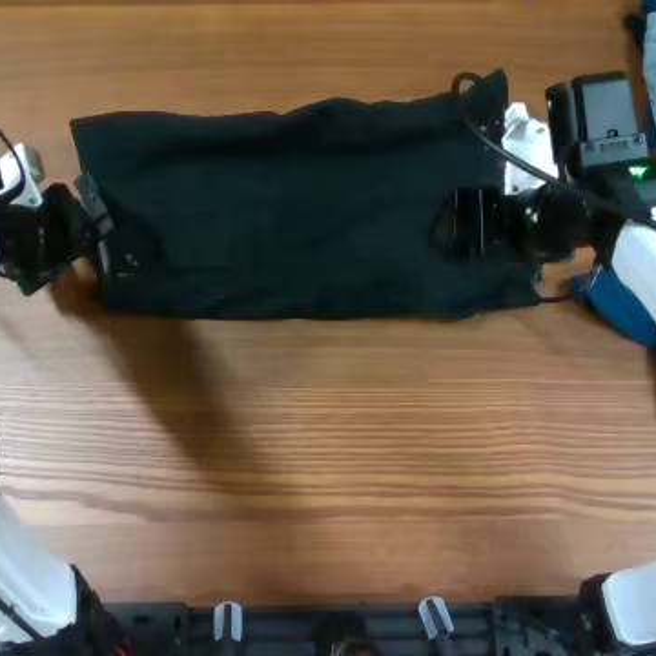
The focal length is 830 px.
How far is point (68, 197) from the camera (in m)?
0.826
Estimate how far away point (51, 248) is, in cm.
81.8
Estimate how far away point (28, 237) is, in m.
0.782
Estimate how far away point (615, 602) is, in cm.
67.0
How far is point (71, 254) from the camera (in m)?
0.835
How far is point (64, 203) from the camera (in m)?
0.828
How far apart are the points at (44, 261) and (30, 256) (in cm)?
3.1
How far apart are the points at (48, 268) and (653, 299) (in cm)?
57.5
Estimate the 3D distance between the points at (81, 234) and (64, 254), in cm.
2.8
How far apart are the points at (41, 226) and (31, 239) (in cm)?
2.1
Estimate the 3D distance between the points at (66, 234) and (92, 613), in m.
0.363
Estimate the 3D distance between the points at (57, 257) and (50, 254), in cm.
1.6
